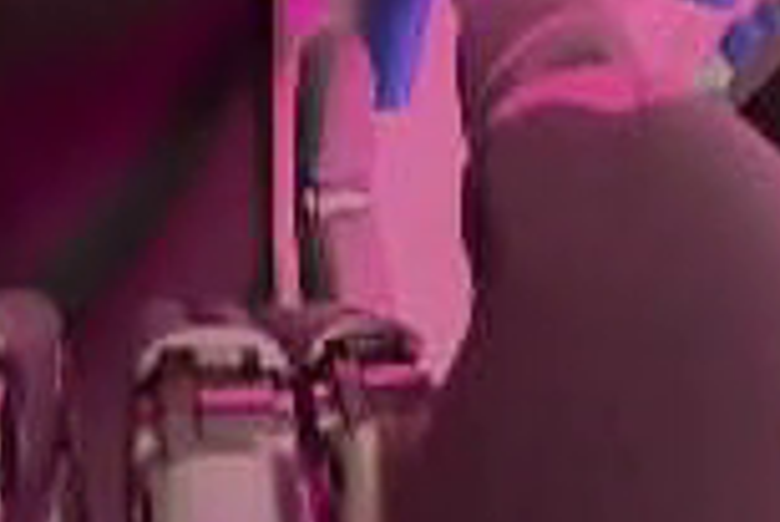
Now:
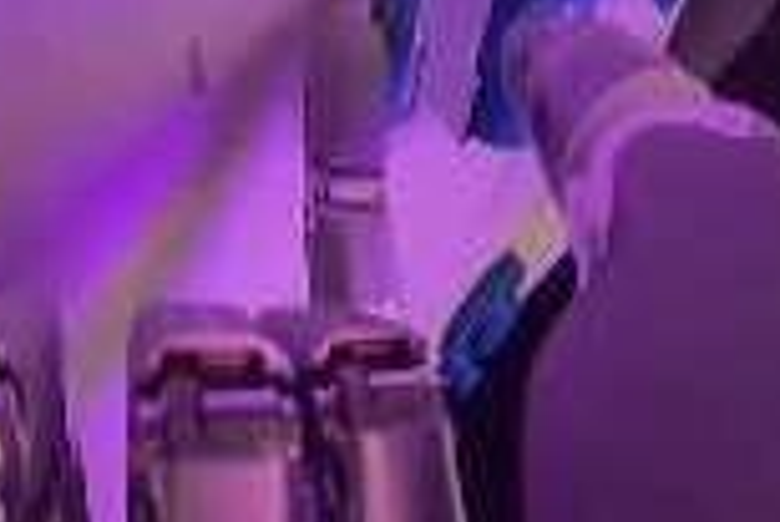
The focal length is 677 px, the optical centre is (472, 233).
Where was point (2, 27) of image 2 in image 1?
out of view
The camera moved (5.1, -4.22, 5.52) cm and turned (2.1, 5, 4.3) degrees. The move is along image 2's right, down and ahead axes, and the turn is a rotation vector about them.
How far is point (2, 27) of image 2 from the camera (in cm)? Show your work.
Match in image 1: out of view, so can't triangulate
Depth by eye ≈ 8.3 cm
